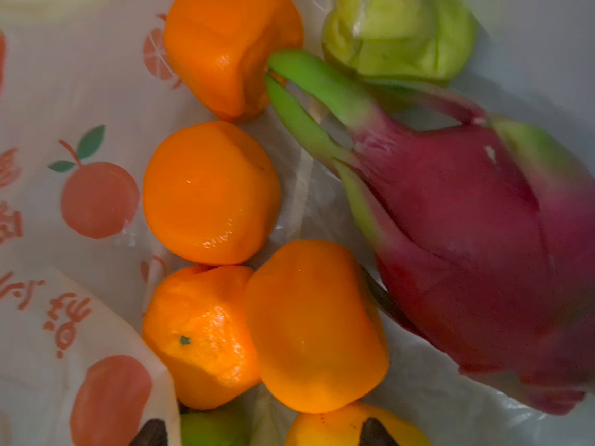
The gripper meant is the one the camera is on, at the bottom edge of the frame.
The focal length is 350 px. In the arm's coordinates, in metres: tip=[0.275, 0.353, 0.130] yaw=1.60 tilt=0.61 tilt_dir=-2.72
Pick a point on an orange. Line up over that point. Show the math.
Orange: at (313, 320)
Going straight down, the gripper lands at: (297, 380)
Gap right in the image ~ 0.007 m
Gap up in the image ~ 0.024 m
Image right, in the arm's axes = (cos(yaw), sin(yaw)) = (cos(1.60), sin(1.60)) = (-0.029, 1.000)
Image up, in the arm's axes = (-sin(yaw), cos(yaw)) = (-1.000, -0.029)
Move = gap right * image right + gap up * image up = 0.007 * (-0.029, 1.000) + 0.024 * (-1.000, -0.029) = (-0.024, 0.006) m
Target = tip + move = (0.275, 0.353) + (-0.024, 0.006) = (0.251, 0.359) m
Length of the move = sqrt((-0.024)**2 + 0.006**2) = 0.025 m
Lined up before moving (within 0.02 m)? 0.025 >= 0.02, so no
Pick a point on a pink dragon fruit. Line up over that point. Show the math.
Pink dragon fruit: at (512, 264)
Going straight down, the gripper lands at: (297, 380)
Gap right in the image ~ 0.074 m
Gap up in the image ~ 0.046 m
Image right, in the arm's axes = (cos(yaw), sin(yaw)) = (cos(1.60), sin(1.60)) = (-0.029, 1.000)
Image up, in the arm's axes = (-sin(yaw), cos(yaw)) = (-1.000, -0.029)
Move = gap right * image right + gap up * image up = 0.074 * (-0.029, 1.000) + 0.046 * (-1.000, -0.029) = (-0.048, 0.073) m
Target = tip + move = (0.275, 0.353) + (-0.048, 0.073) = (0.227, 0.426) m
Length of the move = sqrt((-0.048)**2 + 0.073**2) = 0.087 m
Lined up before moving (within 0.02 m)? 0.087 >= 0.02, so no
